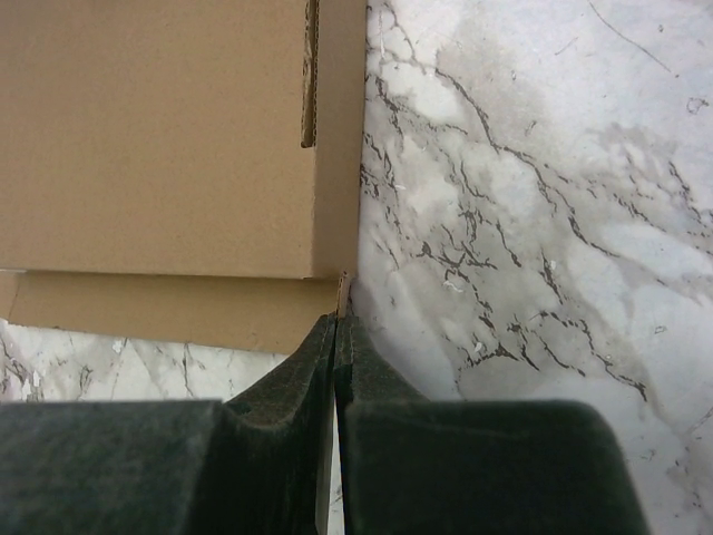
Determine whether the spot at pixel <644, 239> is located at a distance greater than 2.9in from the camera. Yes or no?
yes

Work out whether the spot at pixel <57, 45> or the spot at pixel <636, 225> is the more distant one.
spot at pixel <57, 45>

how far apart the spot at pixel <565, 112> and the spot at pixel <234, 220>
Answer in inches. Number only.
4.4

How far into the scene is the spot at pixel <87, 151>, counting from the camera in inches? Number only.
6.8

What's the depth of the spot at pixel <502, 109> in this frame in inches? Number only.
5.6

Estimate the distance that separates the spot at pixel <636, 225> and the spot at pixel <57, 45>. Answer in inches. Number only.
9.0

